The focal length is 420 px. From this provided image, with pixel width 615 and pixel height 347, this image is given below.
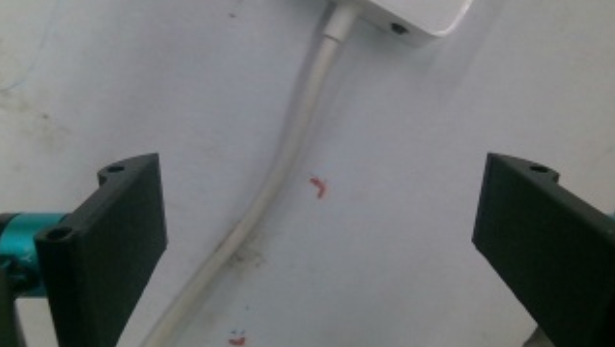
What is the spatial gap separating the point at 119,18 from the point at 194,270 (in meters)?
0.13

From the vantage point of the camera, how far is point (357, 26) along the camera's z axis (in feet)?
0.66

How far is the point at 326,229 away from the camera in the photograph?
21.9 cm

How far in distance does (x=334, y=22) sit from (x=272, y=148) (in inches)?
2.59

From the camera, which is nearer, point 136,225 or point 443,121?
point 136,225

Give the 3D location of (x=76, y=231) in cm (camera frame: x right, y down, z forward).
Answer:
(-3.9, 1.0, 6.8)

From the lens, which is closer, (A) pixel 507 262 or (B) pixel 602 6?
(A) pixel 507 262

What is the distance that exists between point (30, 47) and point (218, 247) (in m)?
0.13

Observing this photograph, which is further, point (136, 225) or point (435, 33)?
point (435, 33)

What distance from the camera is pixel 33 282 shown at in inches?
2.84

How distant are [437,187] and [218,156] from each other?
0.11 m

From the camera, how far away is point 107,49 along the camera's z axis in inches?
7.72

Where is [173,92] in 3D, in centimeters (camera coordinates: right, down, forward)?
(-6.5, -4.0, 20.1)

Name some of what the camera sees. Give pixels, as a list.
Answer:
- white cord (280, 175)

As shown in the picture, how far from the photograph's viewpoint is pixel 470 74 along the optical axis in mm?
210

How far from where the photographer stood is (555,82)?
21.3 cm

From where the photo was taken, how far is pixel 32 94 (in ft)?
0.65

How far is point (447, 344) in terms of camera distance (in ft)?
0.77
